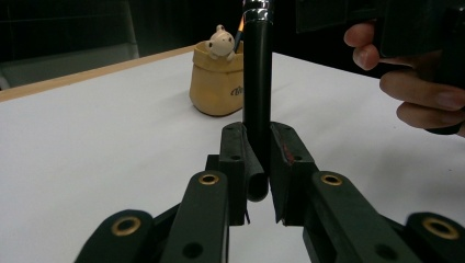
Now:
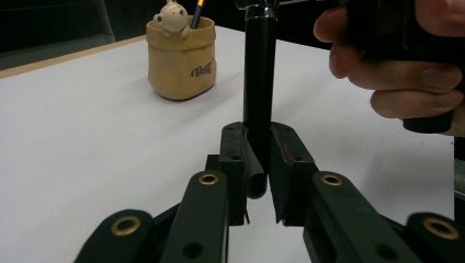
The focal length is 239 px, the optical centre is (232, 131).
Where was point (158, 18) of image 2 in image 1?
[209, 44]
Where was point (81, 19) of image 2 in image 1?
[109, 29]
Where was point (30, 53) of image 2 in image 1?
[60, 59]
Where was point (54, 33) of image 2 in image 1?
[83, 41]
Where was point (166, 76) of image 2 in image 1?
[208, 93]
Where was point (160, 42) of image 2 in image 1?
[207, 63]
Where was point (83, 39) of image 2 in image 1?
[109, 48]
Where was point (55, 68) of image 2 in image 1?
[101, 79]
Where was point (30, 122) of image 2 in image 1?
[86, 129]
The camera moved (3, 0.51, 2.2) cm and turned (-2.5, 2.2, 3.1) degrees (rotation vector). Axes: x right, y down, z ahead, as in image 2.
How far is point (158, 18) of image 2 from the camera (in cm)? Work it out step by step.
In image 1: (209, 44)
Lens distortion: small
With the camera's turn undone = (209, 44) rotated by (2.5, -2.2, -3.1) degrees = (194, 33)
Parallax in x = 194 − 158 = 36 px
Pixels from centre = 194 − 232 = -38 px
Depth = (focal length × move right − pixels from centre × move ahead) / parallax = (239 × 3 − (-38) × 2.2) / 36 = (717 − (-83.6)) / 36 = 800.6 / 36 = 22.2 cm
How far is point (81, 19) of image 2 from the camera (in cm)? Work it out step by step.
In image 1: (109, 29)
Lens distortion: small
With the camera's turn undone = (109, 29) rotated by (2.5, -2.2, -3.1) degrees = (89, 21)
Parallax in x = 89 − 81 = 8 px, too small to triangulate
Depth ≈ 141.8 cm
